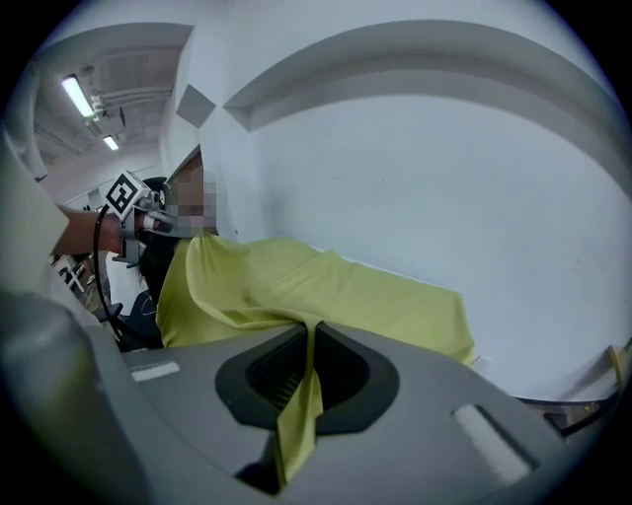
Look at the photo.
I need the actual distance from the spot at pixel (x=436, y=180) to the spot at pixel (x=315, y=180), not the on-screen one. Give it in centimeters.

45.5

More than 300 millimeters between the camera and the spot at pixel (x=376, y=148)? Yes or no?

Yes.

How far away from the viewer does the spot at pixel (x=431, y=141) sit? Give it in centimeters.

30.5

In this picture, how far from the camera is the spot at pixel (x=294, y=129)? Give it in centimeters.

55.0

